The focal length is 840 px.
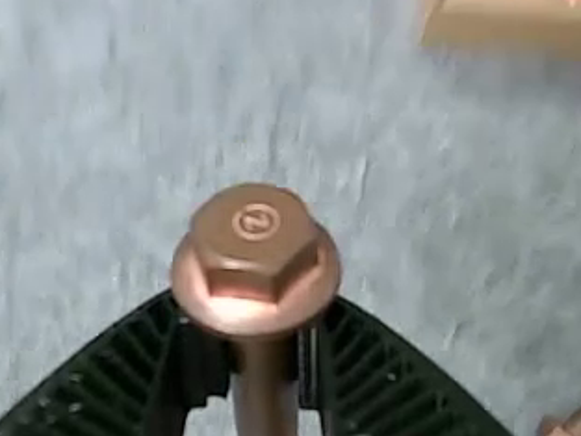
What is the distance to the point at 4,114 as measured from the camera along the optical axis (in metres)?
0.31

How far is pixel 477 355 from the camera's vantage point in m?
0.29

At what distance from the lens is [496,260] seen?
0.29 metres

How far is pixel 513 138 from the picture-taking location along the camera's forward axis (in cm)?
30.6

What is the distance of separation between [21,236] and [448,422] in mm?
230

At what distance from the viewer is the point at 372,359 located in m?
0.11

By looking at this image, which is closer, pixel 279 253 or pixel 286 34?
pixel 279 253

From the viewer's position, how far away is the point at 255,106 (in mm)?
310

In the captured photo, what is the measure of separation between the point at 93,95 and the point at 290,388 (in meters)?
0.22

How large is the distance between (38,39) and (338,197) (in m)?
0.13

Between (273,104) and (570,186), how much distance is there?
4.36 inches

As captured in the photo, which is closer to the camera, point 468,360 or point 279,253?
point 279,253

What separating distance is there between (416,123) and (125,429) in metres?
0.23

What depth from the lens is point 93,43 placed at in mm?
316

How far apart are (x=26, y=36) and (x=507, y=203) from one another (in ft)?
0.62

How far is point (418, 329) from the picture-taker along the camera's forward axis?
29.0 cm

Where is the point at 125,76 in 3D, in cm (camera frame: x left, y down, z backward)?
(6.2, -5.3, -31.3)

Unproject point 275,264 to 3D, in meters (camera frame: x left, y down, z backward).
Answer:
(0.002, 0.006, -0.105)

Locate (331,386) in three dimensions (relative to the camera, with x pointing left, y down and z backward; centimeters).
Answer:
(-0.5, 2.1, -10.6)

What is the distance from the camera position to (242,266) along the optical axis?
0.345 feet
